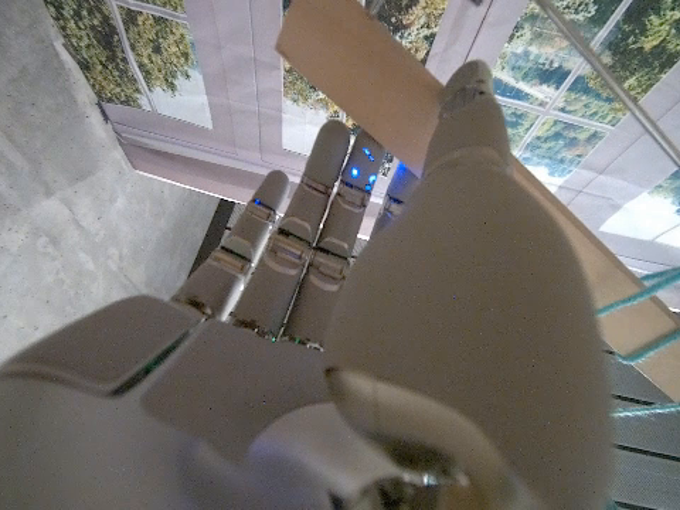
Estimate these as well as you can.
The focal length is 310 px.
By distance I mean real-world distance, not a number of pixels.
Pixel x=48, y=312 lies at a distance from pixel x=133, y=139 of about 0.418 m.
Out of pixel x=584, y=149 and pixel x=167, y=193, closest to the camera is pixel x=584, y=149.
How much farther pixel x=140, y=204 is than pixel x=278, y=244 from the camera: 0.869 m.
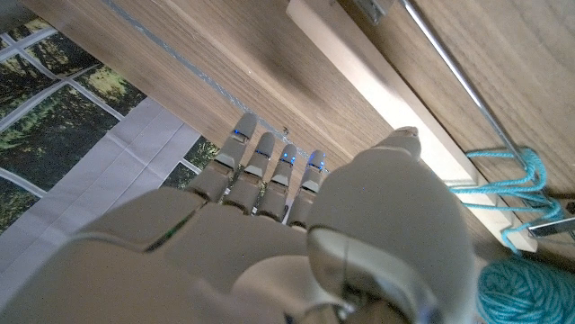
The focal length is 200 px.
Pixel x=456, y=68 lies at a distance from pixel x=254, y=41 of about 0.177 m.
Out of pixel x=92, y=126 and pixel x=456, y=68, closest to the camera is pixel x=456, y=68.
